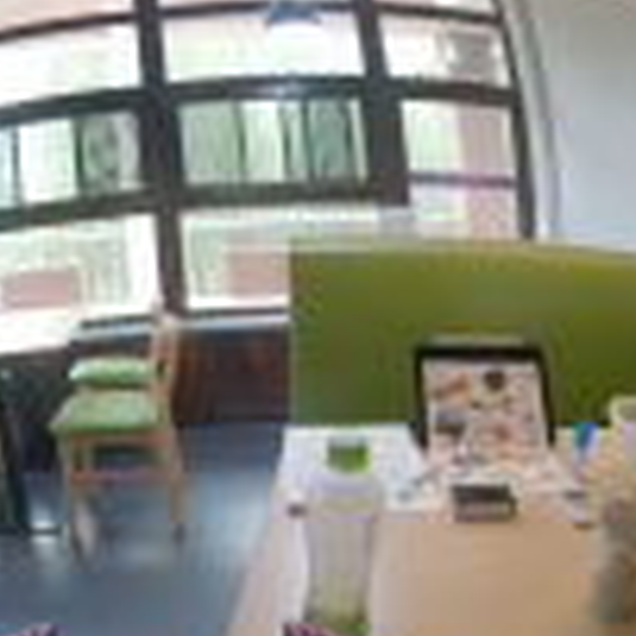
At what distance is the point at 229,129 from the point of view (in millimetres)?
3204

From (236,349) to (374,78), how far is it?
193.9 cm

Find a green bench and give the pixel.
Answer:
[481, 330]

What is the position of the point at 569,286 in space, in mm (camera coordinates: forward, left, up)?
(1462, -734, 119)

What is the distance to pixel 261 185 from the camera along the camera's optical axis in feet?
10.736

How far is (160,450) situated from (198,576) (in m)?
0.485

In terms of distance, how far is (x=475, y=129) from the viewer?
135.87 inches

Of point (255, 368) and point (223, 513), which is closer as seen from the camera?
point (223, 513)

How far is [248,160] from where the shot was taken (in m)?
3.246

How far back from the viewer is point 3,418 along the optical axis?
1.970 m

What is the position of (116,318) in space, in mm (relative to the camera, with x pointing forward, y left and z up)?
(3217, 1216, 21)

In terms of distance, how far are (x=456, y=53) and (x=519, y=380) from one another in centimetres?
317.1

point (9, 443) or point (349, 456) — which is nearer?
point (349, 456)

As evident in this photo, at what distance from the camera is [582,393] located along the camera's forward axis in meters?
1.507

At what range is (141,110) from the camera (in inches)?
120.83

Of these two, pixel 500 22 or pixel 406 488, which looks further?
pixel 500 22

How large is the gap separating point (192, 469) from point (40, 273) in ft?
5.166

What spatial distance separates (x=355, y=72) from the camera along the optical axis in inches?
128.97
